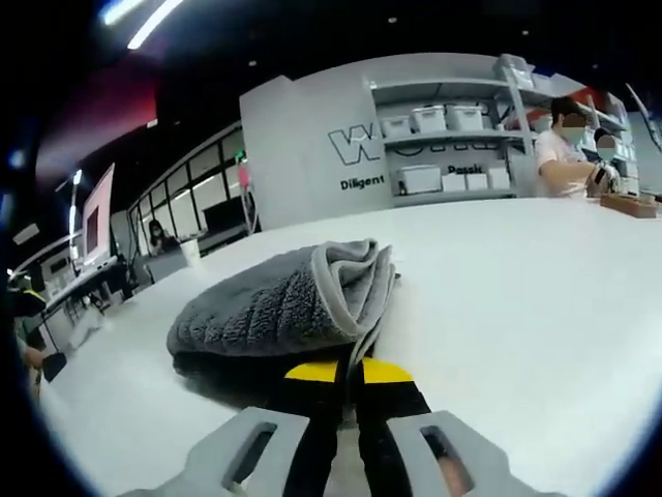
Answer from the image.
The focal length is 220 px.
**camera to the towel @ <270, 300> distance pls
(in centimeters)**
About 11 cm.

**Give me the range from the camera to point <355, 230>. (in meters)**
About 0.60 m.

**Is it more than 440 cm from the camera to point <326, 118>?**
No.

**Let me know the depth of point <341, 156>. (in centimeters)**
About 242 cm.

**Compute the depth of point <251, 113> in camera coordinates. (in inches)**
About 89 in.

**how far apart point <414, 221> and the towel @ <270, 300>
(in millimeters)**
About 544 mm.

